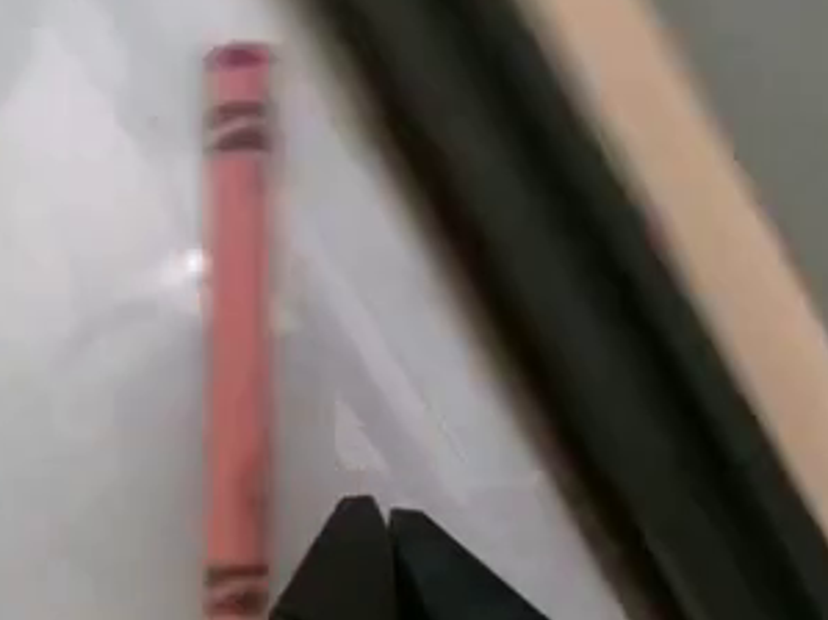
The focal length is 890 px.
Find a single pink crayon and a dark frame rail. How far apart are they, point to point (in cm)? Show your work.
Single pink crayon: at (231, 336), depth ≈ 12.5 cm
Dark frame rail: at (569, 311), depth ≈ 12.0 cm
Difference in the image plane ≈ 4.6 cm
Depth difference = 12.5 − 12.0 = 0.5 cm
Distance = √(difference in the image plane² + depth difference²) = √(4.6² + 0.5²) = 4.6 cm
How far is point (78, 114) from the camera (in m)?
0.130
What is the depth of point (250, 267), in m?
0.125
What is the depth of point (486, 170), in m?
0.121
